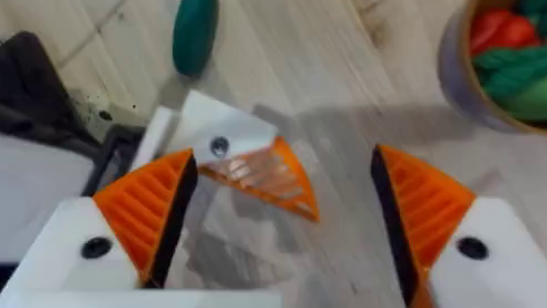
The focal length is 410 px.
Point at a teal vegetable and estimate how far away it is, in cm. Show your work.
Location: (197, 13)
Edges: (175, 21), (215, 30)
Span in pixels = sqrt((215 - 175)^2 + (30 - 21)^2) = 41 px
Real span: about 3.7 cm
Distance from the camera = focal length * real span / span in pixels = 410 * 3.7 / 41 = 37.0 cm
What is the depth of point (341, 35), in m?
0.375
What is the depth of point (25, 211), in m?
0.187
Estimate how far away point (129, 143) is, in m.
0.211
